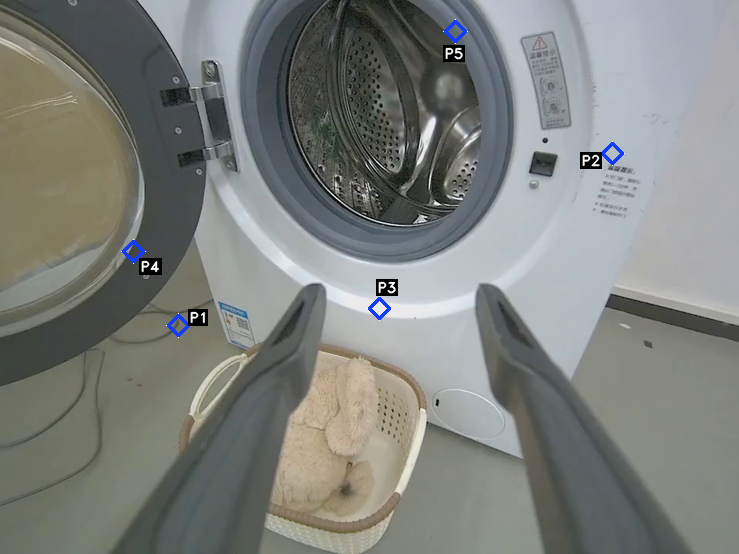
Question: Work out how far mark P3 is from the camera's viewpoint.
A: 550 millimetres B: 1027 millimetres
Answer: A

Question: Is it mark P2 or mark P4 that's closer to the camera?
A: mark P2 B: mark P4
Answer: A

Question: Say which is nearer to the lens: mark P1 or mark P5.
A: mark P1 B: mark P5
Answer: B

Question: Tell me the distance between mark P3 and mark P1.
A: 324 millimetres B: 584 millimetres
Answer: B

